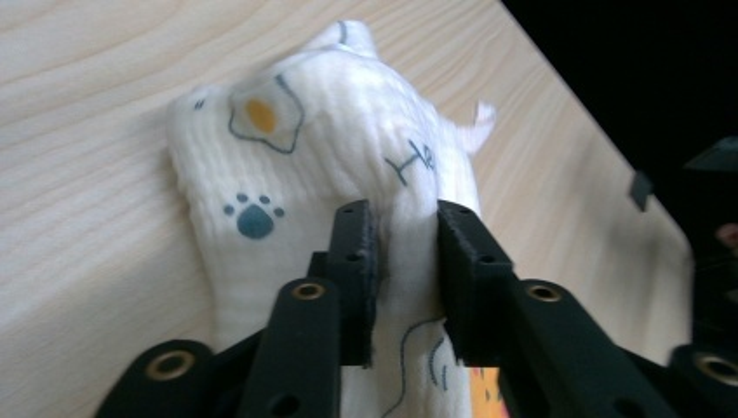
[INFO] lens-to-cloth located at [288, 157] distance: 0.122 m
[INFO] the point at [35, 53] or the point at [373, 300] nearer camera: the point at [373, 300]
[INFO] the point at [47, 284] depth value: 0.107 m
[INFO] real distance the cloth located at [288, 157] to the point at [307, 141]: 0.010 m
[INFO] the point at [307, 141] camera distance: 0.116 m
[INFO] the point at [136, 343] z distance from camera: 0.112 m
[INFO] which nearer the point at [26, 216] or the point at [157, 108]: the point at [26, 216]
